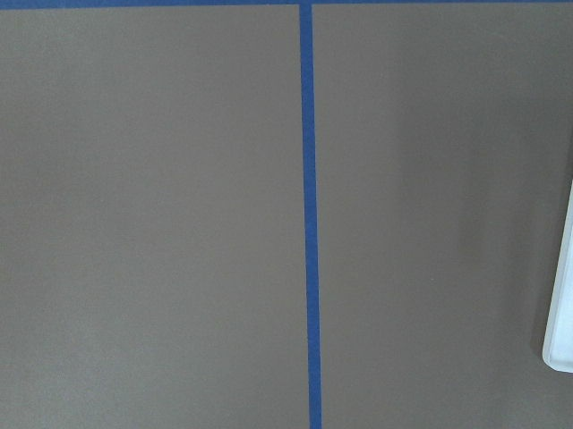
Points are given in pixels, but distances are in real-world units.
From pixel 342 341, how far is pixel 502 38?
27.6cm

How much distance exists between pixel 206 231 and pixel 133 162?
0.08 m

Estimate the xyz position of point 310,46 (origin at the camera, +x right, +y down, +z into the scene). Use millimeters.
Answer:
(18, -135, 327)

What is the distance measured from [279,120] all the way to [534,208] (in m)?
0.22

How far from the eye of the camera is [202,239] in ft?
1.09

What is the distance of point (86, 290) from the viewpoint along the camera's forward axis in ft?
1.09

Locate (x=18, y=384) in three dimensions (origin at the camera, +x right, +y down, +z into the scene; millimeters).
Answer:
(-218, 136, 336)

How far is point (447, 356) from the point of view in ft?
1.13

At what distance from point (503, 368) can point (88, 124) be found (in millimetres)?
391

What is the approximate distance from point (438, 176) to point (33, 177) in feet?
1.05

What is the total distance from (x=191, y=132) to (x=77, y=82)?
0.10m

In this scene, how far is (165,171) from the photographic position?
32.9 centimetres

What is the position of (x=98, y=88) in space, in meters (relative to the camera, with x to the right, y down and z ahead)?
(-0.147, -0.101, 0.325)

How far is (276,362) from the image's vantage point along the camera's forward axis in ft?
1.12

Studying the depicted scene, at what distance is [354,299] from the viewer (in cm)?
33.9

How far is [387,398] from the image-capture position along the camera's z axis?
13.54 inches

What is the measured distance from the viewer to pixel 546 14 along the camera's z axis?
331 millimetres

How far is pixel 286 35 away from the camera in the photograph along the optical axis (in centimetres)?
32.6
